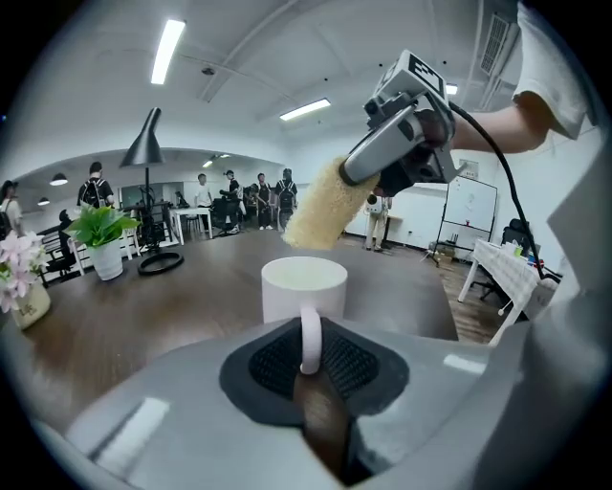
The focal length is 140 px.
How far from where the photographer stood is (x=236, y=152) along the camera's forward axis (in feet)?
9.979

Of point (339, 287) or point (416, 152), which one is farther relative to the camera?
point (416, 152)

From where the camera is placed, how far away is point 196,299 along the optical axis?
8.23 inches

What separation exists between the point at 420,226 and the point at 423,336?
359.2 cm

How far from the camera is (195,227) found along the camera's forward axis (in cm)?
354.0

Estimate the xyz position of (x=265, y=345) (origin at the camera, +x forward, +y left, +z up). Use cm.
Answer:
(6.3, 2.1, -5.0)

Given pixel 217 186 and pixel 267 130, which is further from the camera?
pixel 217 186

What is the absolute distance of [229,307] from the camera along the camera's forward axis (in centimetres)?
20.2

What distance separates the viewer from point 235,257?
394mm

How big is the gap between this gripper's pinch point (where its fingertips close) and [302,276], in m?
0.034

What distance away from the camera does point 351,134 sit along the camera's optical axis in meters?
3.000

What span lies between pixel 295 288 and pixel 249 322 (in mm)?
126

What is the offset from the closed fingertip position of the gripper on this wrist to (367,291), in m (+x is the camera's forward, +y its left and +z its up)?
(0.153, -0.108, -0.032)

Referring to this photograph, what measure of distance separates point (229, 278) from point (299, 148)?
4750 millimetres

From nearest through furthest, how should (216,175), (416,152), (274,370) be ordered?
(274,370)
(416,152)
(216,175)

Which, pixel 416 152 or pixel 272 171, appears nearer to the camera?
pixel 416 152

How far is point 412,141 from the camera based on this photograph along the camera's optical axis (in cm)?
9.5

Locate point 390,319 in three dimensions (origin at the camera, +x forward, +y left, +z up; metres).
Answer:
(0.190, -0.126, -0.109)

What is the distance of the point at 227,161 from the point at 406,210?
17.399ft

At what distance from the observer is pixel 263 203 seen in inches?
142.87

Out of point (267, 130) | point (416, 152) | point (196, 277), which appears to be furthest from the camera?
point (267, 130)

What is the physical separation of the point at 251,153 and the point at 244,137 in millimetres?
464

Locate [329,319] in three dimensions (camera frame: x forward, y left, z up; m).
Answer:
(0.097, -0.015, -0.051)

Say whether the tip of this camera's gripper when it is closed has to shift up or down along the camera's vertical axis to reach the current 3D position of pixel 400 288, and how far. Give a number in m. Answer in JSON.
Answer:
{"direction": "down", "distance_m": 0.033}

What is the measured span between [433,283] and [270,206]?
3.654 m

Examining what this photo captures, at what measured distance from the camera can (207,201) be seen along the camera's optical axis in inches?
121.35

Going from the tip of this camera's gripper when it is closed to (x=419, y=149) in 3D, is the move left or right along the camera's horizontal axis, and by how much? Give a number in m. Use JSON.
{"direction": "right", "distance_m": 0.129}
